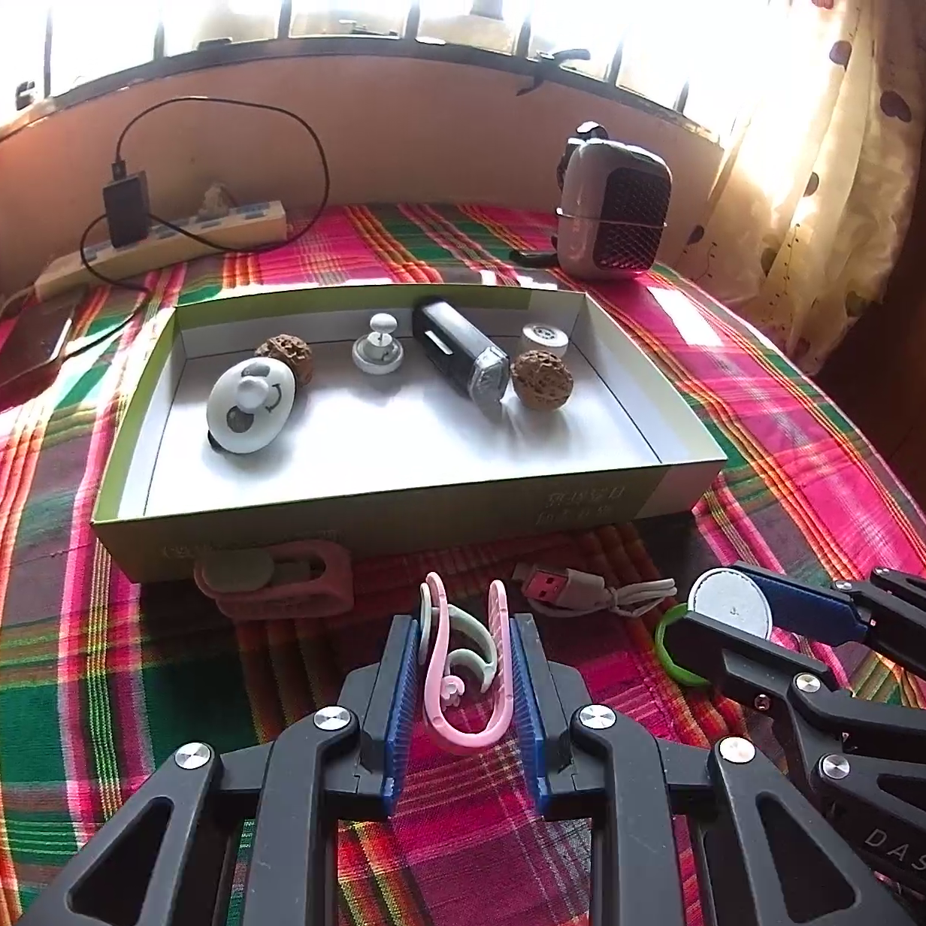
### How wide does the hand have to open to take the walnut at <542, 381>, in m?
About 0.029 m

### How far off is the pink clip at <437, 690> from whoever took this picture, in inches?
About 4.0 in

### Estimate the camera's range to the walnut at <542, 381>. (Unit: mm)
About 209 mm

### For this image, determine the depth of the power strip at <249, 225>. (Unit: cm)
About 32.2 cm

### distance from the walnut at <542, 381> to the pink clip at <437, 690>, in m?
About 0.154 m

